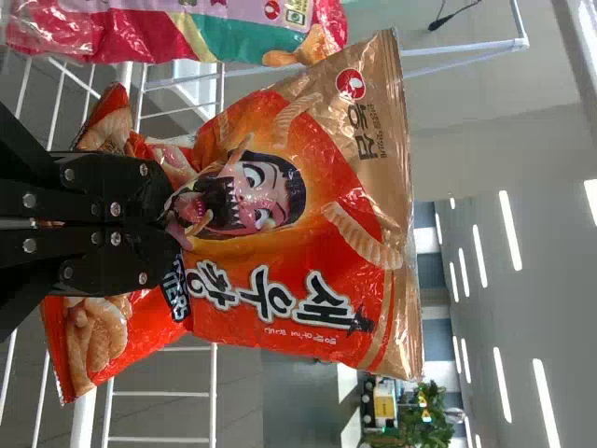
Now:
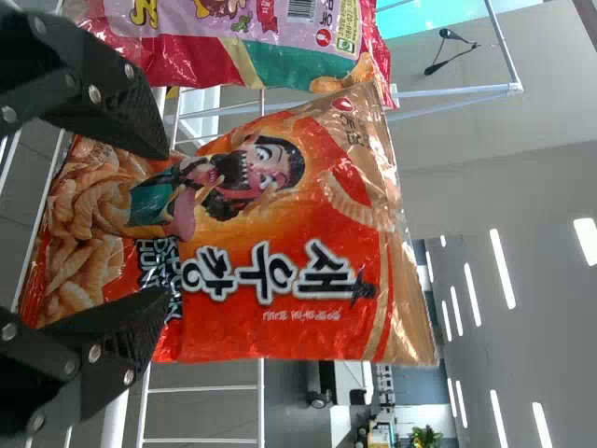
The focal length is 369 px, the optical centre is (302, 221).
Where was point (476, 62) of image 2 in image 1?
[484, 15]
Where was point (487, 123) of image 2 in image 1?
[492, 82]
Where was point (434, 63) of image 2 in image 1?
[438, 18]
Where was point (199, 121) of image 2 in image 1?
[195, 86]
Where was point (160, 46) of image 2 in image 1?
[111, 20]
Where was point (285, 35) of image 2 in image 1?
[234, 7]
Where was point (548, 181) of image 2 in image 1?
[554, 142]
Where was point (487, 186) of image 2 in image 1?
[490, 148]
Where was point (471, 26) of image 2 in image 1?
out of view
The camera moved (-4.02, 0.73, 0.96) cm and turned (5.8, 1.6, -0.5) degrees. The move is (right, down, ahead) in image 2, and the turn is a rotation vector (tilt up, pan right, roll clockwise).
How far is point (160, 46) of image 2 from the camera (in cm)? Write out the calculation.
Same point in image 1: (111, 20)
Lens distortion: small
With the camera's turn undone = (111, 20) rotated by (-5.8, -1.6, 0.5) degrees = (109, 62)
Parallax in x = 109 − 160 = -51 px
Pixels from centre = 109 − 302 = -193 px
Depth = (focal length × move right − pixels from centre × move ahead) / parallax = (369 × (-4.02) − (-193) × 0.96) / (-51) = (-1483.38 − (-185.28)) / (-51) = -1298.1 / (-51) = 25.5 cm
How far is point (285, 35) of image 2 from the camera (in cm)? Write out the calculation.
Same point in image 1: (234, 7)
Lens distortion: small
With the camera's turn undone = (234, 7) rotated by (-5.8, -1.6, 0.5) degrees = (229, 53)
Parallax in x = 229 − 285 = -56 px
Pixels from centre = 229 − 302 = -73 px
Depth = (focal length × move right − pixels from centre × move ahead) / parallax = (369 × (-4.02) − (-73) × 0.96) / (-56) = (-1483.38 − (-70.08)) / (-56) = -1413.3 / (-56) = 25.2 cm
